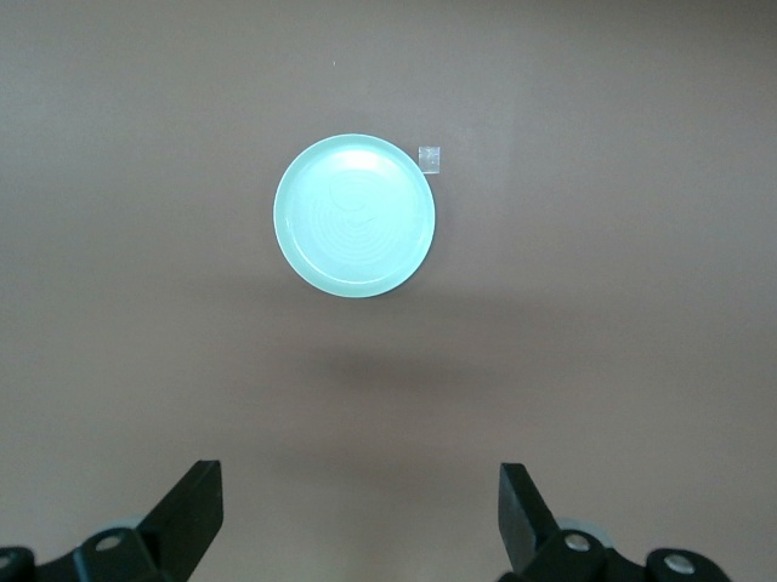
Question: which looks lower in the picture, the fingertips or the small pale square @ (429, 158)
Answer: the fingertips

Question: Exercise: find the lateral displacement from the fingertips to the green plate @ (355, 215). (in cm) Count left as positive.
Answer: 3.4

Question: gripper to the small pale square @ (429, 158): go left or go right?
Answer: right

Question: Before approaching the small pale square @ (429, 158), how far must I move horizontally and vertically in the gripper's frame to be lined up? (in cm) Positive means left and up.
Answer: [-5.2, 18.6]

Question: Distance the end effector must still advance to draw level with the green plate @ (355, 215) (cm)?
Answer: 39.7

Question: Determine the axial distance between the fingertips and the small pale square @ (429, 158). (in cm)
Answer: 38.9

